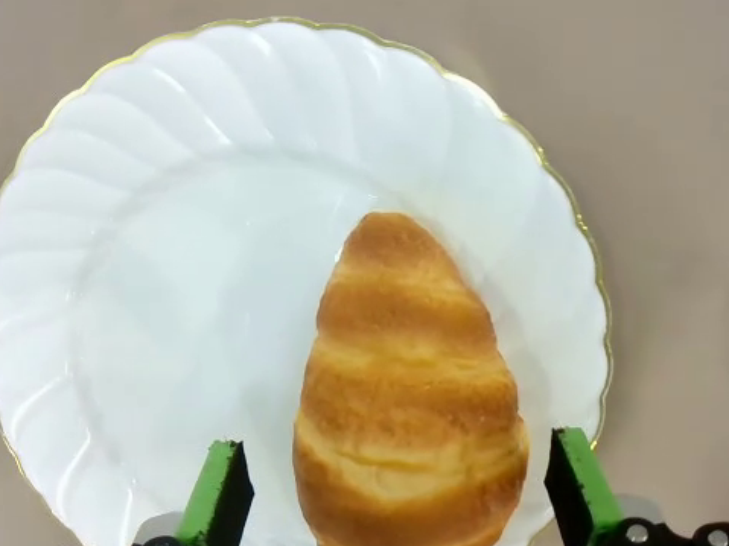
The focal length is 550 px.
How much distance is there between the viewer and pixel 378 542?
12.5 centimetres

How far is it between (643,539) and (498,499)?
0.163ft

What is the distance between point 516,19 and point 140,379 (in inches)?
6.84

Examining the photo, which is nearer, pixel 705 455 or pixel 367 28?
pixel 367 28

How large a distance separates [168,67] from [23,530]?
0.219 meters

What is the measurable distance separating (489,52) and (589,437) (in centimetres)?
13.0

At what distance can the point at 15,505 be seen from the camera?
204 mm

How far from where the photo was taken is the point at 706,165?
160 millimetres

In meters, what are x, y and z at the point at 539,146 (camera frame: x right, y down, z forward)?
(0.054, -0.040, 0.163)

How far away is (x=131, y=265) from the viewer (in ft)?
0.565

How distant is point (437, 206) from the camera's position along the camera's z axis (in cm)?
15.8

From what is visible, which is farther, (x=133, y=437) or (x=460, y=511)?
(x=133, y=437)

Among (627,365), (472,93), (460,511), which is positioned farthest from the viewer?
(627,365)

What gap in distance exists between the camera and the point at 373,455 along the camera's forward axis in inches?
5.00

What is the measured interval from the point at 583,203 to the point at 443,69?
61mm

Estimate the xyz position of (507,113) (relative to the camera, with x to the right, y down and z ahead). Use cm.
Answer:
(4.4, -5.0, 16.1)

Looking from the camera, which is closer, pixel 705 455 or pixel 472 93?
pixel 472 93

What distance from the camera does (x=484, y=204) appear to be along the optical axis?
0.510 feet

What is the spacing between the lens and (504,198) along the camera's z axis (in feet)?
0.506

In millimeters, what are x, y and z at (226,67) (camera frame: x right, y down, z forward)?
(-41, -62, 153)

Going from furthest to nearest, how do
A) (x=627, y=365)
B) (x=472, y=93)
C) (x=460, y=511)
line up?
(x=627, y=365) > (x=472, y=93) > (x=460, y=511)

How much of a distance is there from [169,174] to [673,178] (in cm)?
16.4

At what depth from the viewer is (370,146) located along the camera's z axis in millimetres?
157
